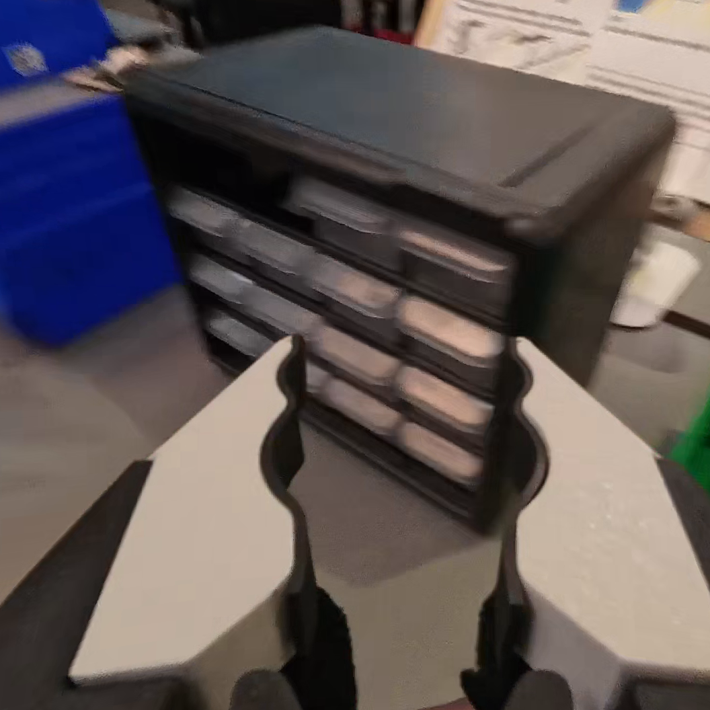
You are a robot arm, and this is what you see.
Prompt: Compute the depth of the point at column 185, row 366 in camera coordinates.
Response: Approximately 18.3 inches.

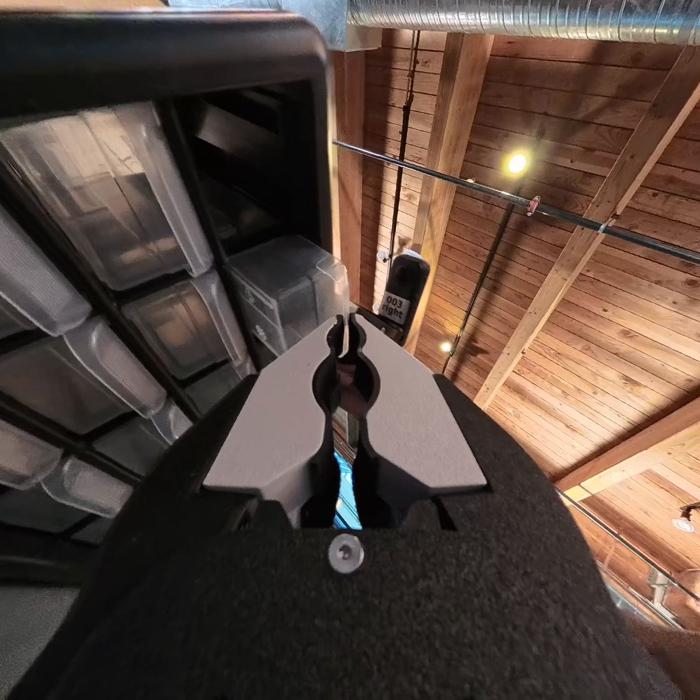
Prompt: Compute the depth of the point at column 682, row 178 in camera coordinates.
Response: Approximately 67.5 inches.

